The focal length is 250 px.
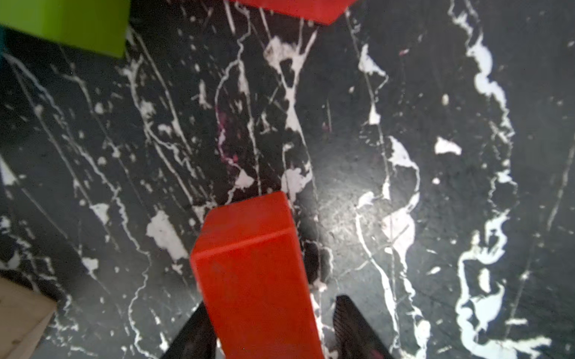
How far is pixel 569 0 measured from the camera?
85 mm

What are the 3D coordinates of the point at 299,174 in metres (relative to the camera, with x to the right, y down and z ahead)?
(0.004, -0.002, 0.092)

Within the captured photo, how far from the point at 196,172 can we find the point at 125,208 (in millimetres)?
29

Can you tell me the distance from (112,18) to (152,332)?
10.9 cm

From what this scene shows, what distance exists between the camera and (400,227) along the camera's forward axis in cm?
10.3

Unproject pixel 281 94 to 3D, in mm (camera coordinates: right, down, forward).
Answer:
(-2, -27, 83)

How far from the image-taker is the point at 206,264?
0.066 metres

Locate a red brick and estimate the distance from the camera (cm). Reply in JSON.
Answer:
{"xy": [246, 245], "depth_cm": 6.5}

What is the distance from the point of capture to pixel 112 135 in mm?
81

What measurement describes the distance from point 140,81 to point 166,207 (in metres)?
0.041

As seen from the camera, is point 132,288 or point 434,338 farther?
point 434,338

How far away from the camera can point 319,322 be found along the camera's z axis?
11.3 cm

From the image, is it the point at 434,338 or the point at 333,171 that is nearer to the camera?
the point at 333,171

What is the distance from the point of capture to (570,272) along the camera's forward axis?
0.119 metres

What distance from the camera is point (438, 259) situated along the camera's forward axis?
0.360 ft

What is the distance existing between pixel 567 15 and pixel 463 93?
40mm

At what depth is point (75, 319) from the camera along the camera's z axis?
0.100 m

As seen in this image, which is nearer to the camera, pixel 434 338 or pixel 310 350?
pixel 310 350
